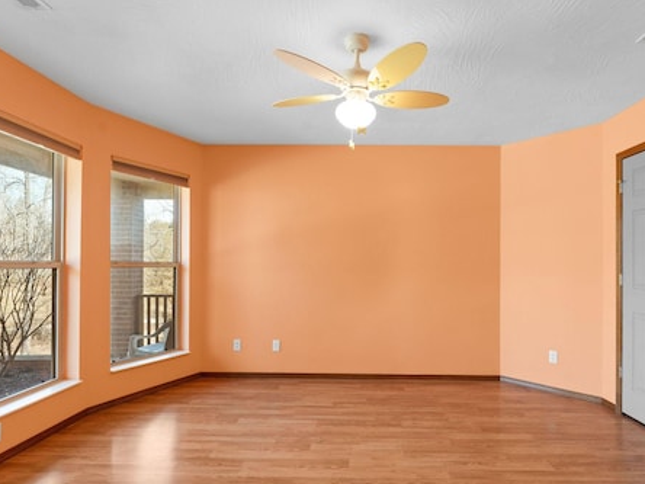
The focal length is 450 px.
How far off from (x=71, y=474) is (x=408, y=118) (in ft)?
11.4

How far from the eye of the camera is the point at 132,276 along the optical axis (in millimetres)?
4348

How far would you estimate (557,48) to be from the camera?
2.57m

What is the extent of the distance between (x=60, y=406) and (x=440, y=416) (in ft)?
9.43

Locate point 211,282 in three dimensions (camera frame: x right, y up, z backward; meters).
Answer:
(-1.19, -0.45, -4.92)

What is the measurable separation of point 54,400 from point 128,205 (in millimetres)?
1826

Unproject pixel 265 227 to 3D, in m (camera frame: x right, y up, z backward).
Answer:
(-0.60, 0.15, -4.88)

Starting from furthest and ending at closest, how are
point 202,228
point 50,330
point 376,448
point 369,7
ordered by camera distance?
point 202,228, point 50,330, point 376,448, point 369,7

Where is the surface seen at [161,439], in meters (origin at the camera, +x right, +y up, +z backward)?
(-1.11, -1.38, -3.13)

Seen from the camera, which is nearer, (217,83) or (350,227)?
(217,83)

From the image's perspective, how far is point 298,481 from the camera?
2.47m

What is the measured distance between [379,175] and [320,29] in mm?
2432

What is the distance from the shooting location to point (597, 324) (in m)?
3.81

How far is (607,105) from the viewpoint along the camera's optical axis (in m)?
3.43

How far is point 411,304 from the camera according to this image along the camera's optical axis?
467cm

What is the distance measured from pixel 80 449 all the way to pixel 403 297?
121 inches

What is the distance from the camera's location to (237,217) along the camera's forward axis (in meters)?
4.92

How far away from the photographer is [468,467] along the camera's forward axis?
2.58m

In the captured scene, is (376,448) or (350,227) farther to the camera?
(350,227)

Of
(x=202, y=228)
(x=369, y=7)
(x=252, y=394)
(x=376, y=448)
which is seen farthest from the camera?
(x=202, y=228)

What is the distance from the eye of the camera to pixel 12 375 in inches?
124

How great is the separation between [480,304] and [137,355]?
3.48 meters

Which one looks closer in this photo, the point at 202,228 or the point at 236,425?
the point at 236,425
